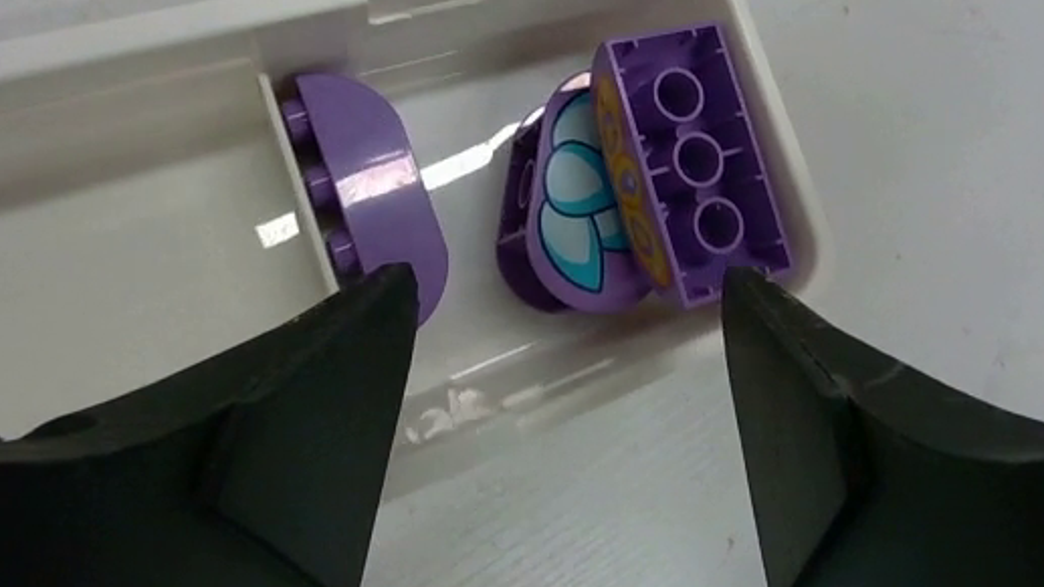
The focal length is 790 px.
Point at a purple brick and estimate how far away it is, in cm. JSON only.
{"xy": [689, 174], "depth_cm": 18.8}
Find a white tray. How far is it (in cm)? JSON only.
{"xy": [136, 230], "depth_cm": 18.7}
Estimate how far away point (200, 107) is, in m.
0.173
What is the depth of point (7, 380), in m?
0.173
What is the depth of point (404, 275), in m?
0.147
